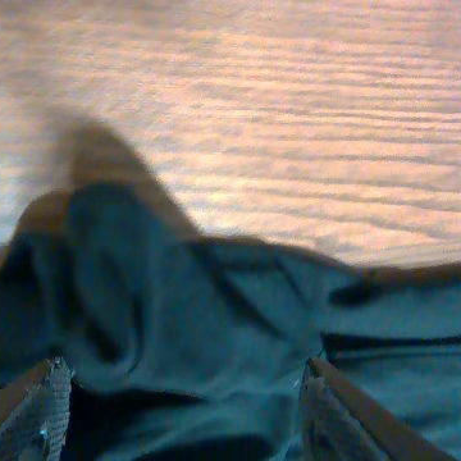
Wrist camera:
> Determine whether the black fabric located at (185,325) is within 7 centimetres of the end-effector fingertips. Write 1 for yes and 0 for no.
0
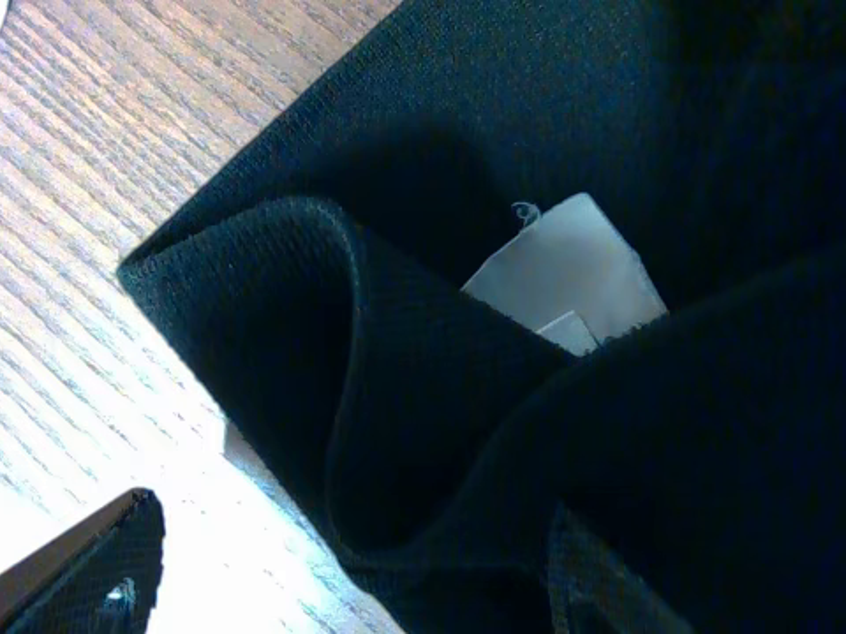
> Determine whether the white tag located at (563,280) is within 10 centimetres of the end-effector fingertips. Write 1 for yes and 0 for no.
1
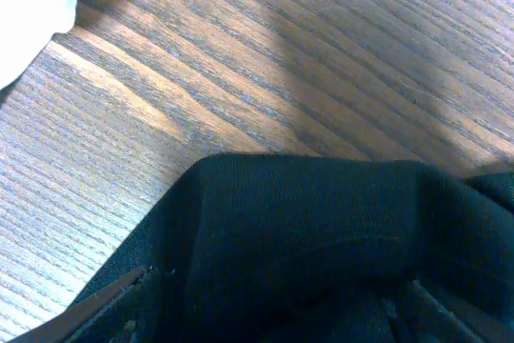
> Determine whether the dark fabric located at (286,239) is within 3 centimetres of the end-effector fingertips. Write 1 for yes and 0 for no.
1
